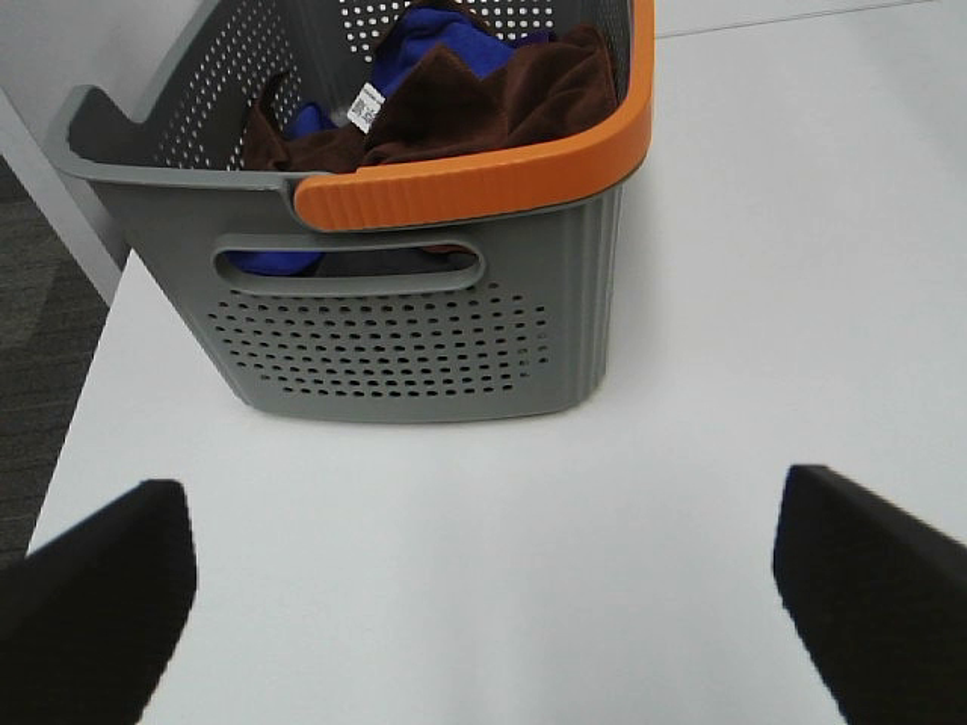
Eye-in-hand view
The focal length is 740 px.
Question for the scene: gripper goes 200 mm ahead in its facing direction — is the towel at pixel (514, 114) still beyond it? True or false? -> true
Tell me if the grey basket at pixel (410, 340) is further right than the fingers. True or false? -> false
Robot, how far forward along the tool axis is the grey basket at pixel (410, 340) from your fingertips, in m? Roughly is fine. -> 0.24 m
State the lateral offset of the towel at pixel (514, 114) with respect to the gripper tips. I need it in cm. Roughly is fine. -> 3 cm right
